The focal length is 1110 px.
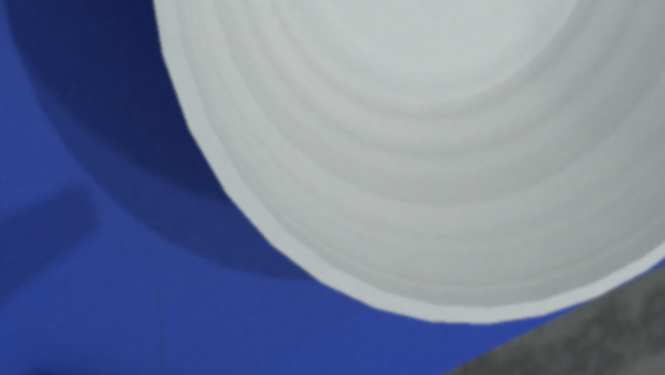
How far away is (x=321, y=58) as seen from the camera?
0.205m

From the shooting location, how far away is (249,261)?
0.217 metres

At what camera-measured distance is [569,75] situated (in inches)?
8.83

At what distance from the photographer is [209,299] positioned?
0.707ft

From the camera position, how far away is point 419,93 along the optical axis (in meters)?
0.216

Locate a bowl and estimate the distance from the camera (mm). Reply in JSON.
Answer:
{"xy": [493, 66], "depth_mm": 222}

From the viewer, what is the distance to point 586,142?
0.723 ft

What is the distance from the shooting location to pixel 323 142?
0.653 feet
